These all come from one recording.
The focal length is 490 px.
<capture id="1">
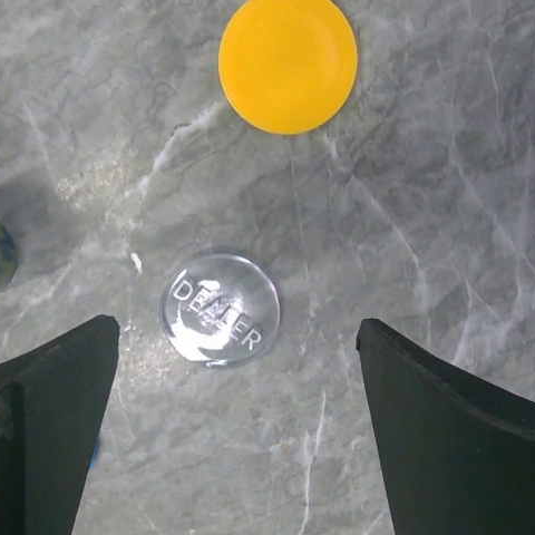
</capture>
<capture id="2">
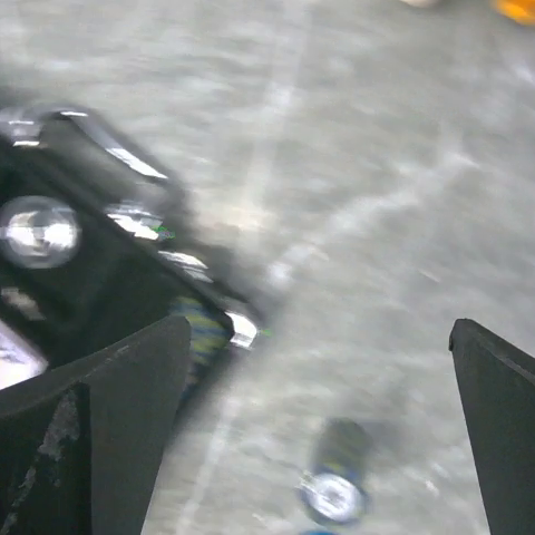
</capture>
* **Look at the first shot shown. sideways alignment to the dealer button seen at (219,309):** Left by 0.4 in.
